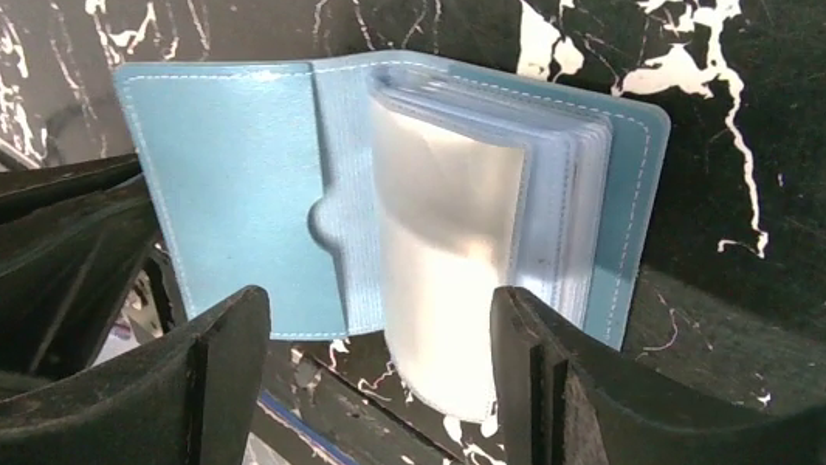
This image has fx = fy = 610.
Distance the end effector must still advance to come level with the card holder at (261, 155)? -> 5.0 centimeters.
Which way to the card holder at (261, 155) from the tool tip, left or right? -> Left.
